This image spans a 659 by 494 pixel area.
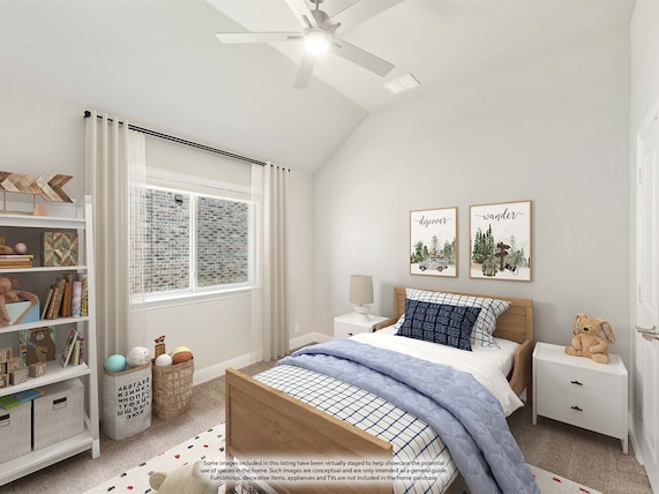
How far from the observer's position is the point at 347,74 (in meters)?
3.08

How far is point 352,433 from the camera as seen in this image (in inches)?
48.0

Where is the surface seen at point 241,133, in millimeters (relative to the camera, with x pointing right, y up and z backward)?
(-909, 1172, -3252)

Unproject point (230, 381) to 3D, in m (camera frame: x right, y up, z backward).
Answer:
(-0.59, -0.79, -1.85)

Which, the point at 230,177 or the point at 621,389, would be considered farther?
the point at 230,177

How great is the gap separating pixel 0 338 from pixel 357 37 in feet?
10.8

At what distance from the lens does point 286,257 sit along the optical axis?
3907mm

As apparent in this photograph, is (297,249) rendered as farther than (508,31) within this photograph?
Yes

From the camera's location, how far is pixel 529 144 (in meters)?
2.82

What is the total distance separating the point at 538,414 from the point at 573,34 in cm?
293

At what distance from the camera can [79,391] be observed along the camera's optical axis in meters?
2.03

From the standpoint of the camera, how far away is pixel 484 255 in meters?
3.04

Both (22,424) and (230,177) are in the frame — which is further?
(230,177)

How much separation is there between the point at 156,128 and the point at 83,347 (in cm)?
187

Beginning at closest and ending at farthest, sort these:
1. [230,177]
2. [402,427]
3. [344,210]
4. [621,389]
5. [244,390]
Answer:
[402,427], [244,390], [621,389], [230,177], [344,210]

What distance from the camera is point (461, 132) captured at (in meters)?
3.18

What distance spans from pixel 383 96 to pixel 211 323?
10.0 ft

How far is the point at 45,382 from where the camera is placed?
6.13ft

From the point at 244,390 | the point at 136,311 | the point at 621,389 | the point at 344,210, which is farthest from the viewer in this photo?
the point at 344,210

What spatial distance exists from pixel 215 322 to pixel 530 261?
10.1ft

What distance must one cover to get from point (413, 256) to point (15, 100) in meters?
3.51

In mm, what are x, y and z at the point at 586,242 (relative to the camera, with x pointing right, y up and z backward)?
(2057, 32, -2576)

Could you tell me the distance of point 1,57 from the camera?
1.92 meters
